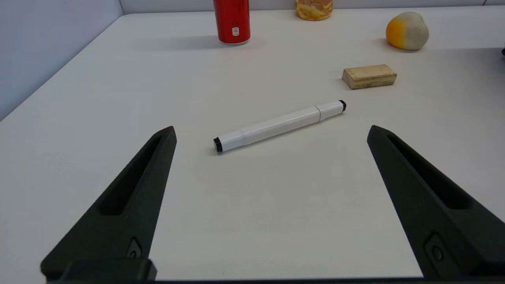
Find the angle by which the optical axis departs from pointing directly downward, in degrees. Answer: 47 degrees.
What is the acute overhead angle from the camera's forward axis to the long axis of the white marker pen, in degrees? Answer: 69 degrees.
